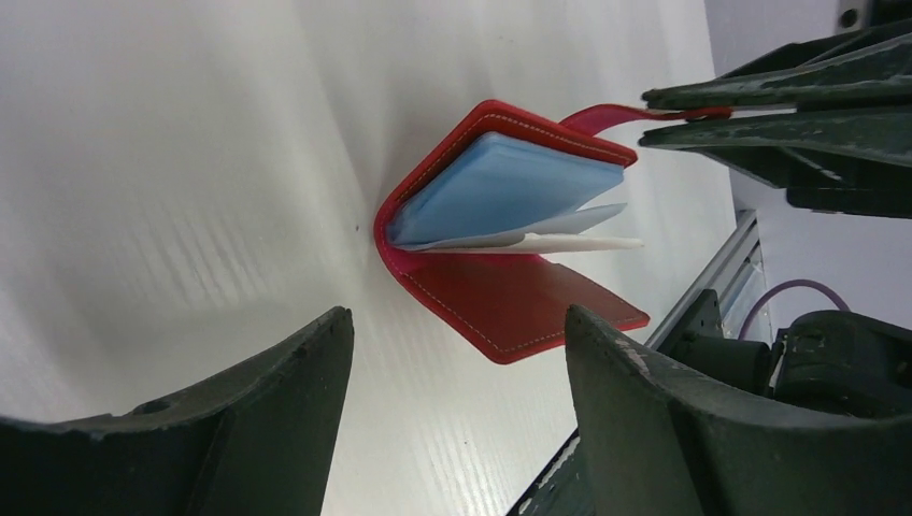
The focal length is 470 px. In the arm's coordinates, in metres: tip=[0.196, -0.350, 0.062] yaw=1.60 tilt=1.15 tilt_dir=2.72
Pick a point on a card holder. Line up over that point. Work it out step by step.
Card holder: pixel (501, 296)
Spot straight below the gripper: (365, 313)
Gap right in the image: about 0.035 m
Gap up in the image: about 0.006 m
Image right, in the arm's axes = (cos(yaw), sin(yaw)) = (cos(1.60), sin(1.60)) = (-0.029, 1.000)
Image up, in the arm's axes = (-sin(yaw), cos(yaw)) = (-1.000, -0.029)
Move = gap right * image right + gap up * image up = 0.035 * (-0.029, 1.000) + 0.006 * (-1.000, -0.029) = (-0.007, 0.035) m
Goal = tip + move = (0.196, -0.350) + (-0.007, 0.035) = (0.189, -0.315) m
Length of the move = sqrt((-0.007)^2 + 0.035^2) = 0.036 m
Lined up to begin with (within 0.02 m)? 0.036 >= 0.02, so no
